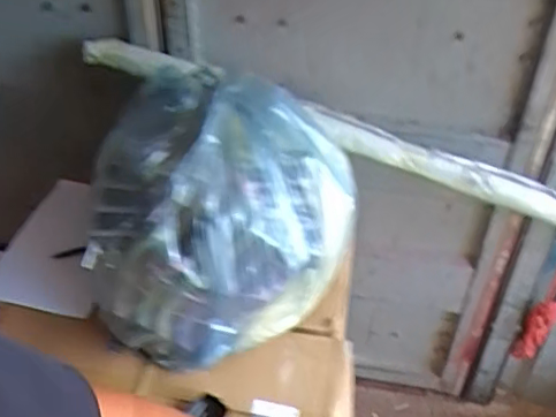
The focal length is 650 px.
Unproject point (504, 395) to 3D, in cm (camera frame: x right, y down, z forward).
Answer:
(52.3, 43.2, 150.9)

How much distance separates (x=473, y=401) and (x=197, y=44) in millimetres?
1035

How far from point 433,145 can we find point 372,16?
0.819 feet

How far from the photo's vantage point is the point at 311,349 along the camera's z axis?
3.403ft

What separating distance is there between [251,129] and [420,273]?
647 mm

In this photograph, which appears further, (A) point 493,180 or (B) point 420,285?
(B) point 420,285

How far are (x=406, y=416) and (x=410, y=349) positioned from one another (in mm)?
174

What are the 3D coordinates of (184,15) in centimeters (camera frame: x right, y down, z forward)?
(-13.7, -28.4, 95.3)

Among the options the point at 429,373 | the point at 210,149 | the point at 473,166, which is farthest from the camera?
the point at 429,373

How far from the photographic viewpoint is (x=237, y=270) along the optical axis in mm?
844

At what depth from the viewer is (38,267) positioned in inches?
44.45

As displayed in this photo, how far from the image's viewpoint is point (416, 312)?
55.63 inches

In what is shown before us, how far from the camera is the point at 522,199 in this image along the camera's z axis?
1.058 meters

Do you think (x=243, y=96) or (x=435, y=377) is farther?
(x=435, y=377)

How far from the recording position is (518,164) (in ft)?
3.620

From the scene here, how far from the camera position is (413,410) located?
153.8 cm

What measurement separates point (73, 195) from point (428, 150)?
2.000 feet

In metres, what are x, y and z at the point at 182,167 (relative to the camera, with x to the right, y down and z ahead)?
(-0.118, -0.050, 0.798)

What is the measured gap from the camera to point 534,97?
104.6 cm

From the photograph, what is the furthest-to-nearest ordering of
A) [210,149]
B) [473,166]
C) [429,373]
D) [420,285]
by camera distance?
[429,373]
[420,285]
[473,166]
[210,149]

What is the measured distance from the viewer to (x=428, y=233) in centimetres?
125.4

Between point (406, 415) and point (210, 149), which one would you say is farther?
point (406, 415)

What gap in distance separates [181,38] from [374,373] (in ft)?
2.998
